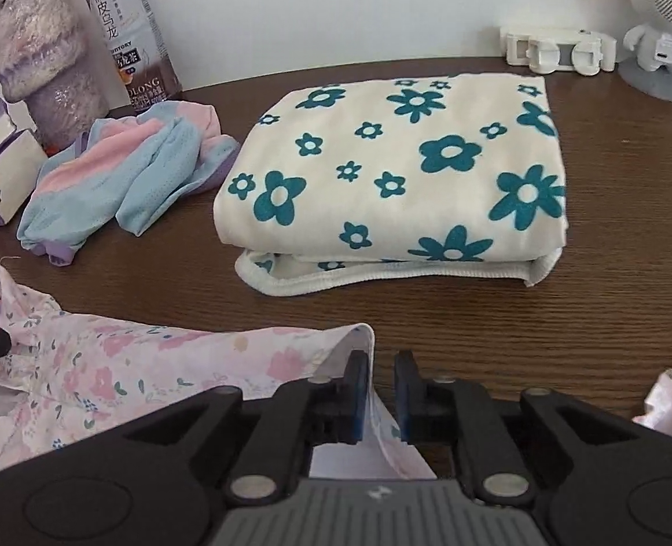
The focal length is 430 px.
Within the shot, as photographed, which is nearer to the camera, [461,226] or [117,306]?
[461,226]

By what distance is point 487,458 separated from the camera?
6.1 centimetres

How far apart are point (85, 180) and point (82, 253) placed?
6.9 cm

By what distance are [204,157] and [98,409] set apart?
200mm

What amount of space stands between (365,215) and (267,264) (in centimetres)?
6.6

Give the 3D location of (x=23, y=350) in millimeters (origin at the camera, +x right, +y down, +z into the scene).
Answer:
(-202, 51, 222)

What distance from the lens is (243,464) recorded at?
64mm

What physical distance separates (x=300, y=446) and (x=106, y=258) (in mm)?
272

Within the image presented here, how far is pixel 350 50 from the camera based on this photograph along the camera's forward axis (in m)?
0.40

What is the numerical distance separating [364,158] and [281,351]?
9.7 centimetres

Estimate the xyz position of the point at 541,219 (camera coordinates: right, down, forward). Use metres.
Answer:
(0.082, -0.021, 0.159)

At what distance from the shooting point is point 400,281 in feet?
0.69

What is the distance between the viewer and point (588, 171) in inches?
8.97

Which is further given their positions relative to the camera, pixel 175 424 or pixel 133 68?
pixel 133 68

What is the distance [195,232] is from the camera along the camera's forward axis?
10.92 inches

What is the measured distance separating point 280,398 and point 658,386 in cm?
14.0

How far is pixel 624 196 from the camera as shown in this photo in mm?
208

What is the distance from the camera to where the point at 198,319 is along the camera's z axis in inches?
8.99

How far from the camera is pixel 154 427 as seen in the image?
0.243 feet

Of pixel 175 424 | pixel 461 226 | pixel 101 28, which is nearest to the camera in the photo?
pixel 175 424

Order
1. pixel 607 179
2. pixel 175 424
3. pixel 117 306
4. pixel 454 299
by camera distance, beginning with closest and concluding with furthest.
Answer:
pixel 175 424 < pixel 454 299 < pixel 607 179 < pixel 117 306

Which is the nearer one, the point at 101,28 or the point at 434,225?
the point at 434,225

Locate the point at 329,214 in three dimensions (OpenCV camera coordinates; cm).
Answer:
(-0.3, -2.6, 19.2)
